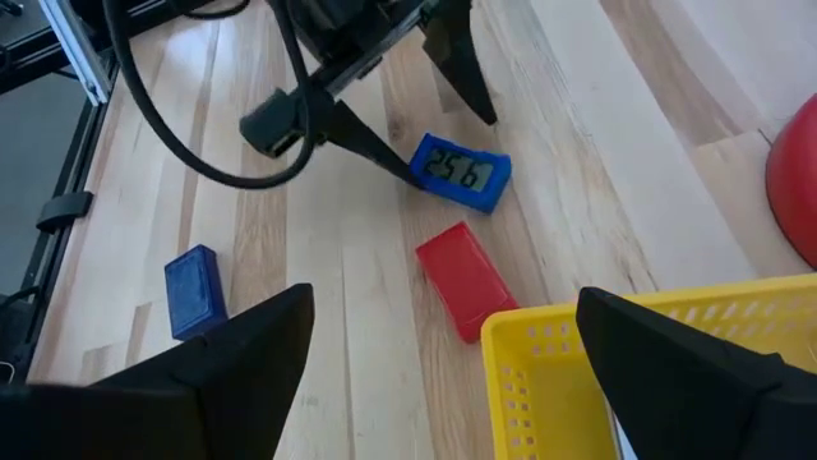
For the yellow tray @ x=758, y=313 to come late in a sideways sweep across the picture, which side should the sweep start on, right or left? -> Left
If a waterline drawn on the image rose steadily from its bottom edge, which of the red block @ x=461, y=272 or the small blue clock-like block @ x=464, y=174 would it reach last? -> The small blue clock-like block
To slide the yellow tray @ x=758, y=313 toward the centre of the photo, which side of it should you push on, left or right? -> Right
